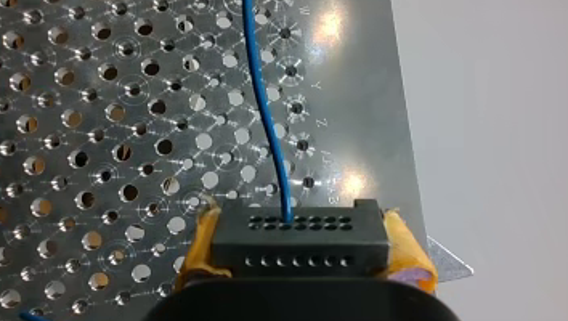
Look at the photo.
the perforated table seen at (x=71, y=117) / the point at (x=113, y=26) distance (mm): 49
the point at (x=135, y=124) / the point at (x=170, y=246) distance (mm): 63
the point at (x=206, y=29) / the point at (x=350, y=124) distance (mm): 90
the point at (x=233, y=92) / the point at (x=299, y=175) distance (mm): 55
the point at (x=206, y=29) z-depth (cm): 25
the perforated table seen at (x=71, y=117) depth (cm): 24
